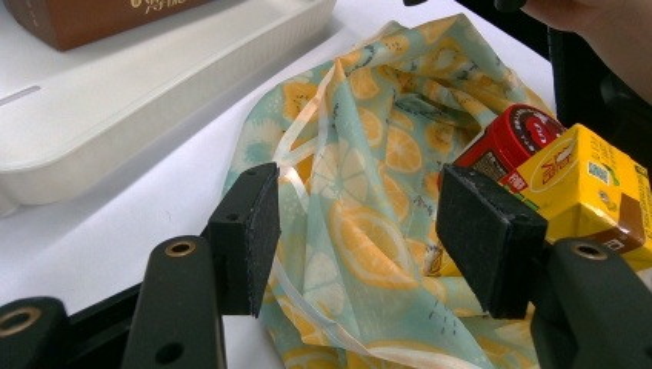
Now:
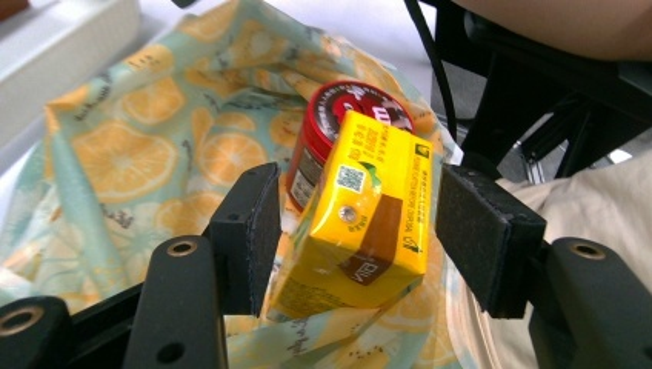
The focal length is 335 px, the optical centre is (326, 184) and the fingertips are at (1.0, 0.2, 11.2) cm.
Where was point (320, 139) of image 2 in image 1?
[516, 146]
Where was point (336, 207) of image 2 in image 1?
[594, 188]
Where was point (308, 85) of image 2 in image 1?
[476, 103]
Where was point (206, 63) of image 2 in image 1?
[402, 64]
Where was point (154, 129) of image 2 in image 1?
[362, 103]
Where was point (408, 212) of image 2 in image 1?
[643, 213]
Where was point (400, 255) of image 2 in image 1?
[646, 242]
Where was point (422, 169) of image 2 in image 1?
[645, 185]
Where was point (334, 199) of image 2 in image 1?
[590, 182]
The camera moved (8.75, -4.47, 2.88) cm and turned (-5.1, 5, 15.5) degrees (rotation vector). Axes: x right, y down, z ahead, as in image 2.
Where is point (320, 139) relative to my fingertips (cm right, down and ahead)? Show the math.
Same point in image 1: (516, 146)
Lens distortion: small
With the camera's turn undone = (516, 146) rotated by (5.1, -5, -15.5) degrees = (462, 73)
Parallax in x = 462 - 320 = 142 px
Pixels from centre = 462 - 326 = 136 px
Depth = (focal length · move right - pixels from centre · move ahead) / parallax = (335 · 8.75 - 136 · 2.88) / 142 = (2931.25 - 391.68) / 142 = 2539.57 / 142 = 17.9 cm
Right of the camera = (x - centre x) · depth / focal length = (320 - 326) · 17.9 / 335 = -0.3 cm
Down from the camera = (y - centre y) · depth / focal length = (139 - 184) · 17.9 / 335 = -2.4 cm
From the fingertips = (right, down, depth) - fingertips = (-0.3, -2.4, 17.9) - (1.0, 0.2, 11.2) = (-1.3, -2.6, 6.7) cm
Between the fingers? no
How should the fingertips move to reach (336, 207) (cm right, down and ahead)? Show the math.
Same point in image 1: (594, 188)
Lens distortion: small
With the camera's turn undone = (594, 188) rotated by (5.1, -5, -15.5) degrees = (540, 95)
Parallax in x = 540 - 336 = 204 px
Pixels from centre = 540 - 326 = 214 px
Depth = (focal length · move right - pixels from centre · move ahead) / parallax = (335 · 8.75 - 214 · 2.88) / 204 = (2931.25 - 616.32) / 204 = 2314.93 / 204 = 11.3 cm
Right of the camera = (x - centre x) · depth / focal length = (336 - 326) · 11.3 / 335 = 0.3 cm
Down from the camera = (y - centre y) · depth / focal length = (207 - 184) · 11.3 / 335 = 0.8 cm
From the fingertips = (right, down, depth) - fingertips = (0.3, 0.8, 11.3) - (1.0, 0.2, 11.2) = (-0.7, 0.6, 0.1) cm
Between the fingers? yes
